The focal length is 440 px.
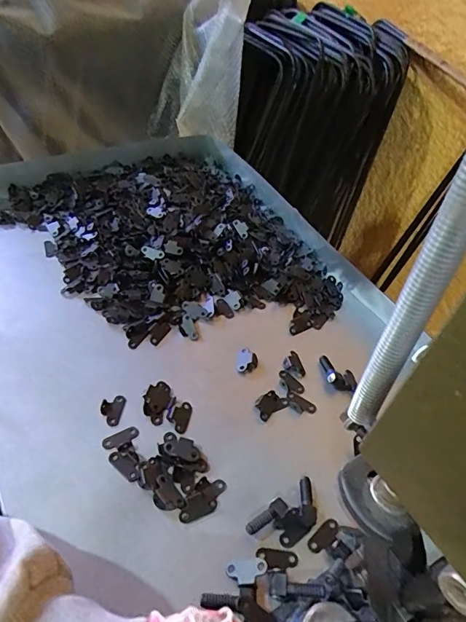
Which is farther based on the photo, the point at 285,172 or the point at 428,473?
the point at 285,172

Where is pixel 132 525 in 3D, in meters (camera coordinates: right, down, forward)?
(-0.072, 0.153, 0.315)

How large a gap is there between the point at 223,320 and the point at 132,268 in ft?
0.392

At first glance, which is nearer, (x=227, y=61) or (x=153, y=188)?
(x=153, y=188)

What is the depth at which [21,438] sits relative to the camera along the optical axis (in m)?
0.354

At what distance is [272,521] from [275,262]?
0.285 metres

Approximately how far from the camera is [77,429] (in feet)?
1.191

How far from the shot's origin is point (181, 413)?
379 mm

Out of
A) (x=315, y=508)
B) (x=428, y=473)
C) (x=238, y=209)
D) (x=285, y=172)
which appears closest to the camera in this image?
(x=428, y=473)

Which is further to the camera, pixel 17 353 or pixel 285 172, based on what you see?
pixel 285 172

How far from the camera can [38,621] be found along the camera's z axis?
0.201 metres

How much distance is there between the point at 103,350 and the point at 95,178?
27.6 cm

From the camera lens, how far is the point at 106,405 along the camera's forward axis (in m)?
0.376

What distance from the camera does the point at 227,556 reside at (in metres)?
0.303

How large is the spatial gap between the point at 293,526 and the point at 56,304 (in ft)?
1.026

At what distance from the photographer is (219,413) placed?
385 mm

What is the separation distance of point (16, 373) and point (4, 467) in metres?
0.090

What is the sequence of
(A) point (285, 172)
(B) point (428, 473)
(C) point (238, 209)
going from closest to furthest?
(B) point (428, 473) < (C) point (238, 209) < (A) point (285, 172)

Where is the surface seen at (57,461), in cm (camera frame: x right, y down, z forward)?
(-13.6, 11.7, 34.3)

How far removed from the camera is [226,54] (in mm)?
1005

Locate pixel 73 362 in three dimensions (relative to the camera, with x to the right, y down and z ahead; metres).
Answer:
(-0.149, 0.048, 0.412)

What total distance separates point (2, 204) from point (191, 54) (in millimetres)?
714

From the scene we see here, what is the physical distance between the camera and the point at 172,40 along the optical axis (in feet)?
3.779
